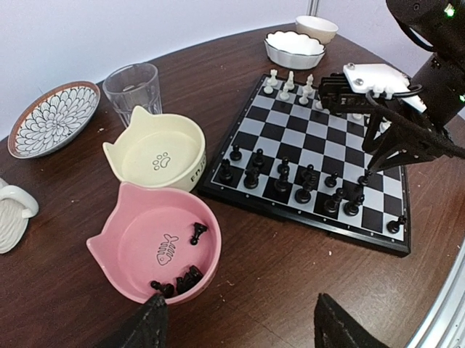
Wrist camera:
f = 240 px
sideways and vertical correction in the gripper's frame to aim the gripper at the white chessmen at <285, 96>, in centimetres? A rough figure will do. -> Right by 7 cm; up by 6 cm.
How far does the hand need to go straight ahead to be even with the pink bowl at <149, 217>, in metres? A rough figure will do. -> Approximately 0.17 m.
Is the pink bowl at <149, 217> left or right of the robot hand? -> Left.
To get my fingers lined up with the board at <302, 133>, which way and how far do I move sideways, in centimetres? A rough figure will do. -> Right by 9 cm.
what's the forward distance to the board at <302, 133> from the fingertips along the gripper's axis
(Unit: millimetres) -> Approximately 285 mm.
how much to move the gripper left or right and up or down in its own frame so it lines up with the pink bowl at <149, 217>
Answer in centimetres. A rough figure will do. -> Left by 11 cm; down by 6 cm.
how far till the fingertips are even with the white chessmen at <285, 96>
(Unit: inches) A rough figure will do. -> Approximately 14 in.
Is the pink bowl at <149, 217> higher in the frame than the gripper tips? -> Yes.
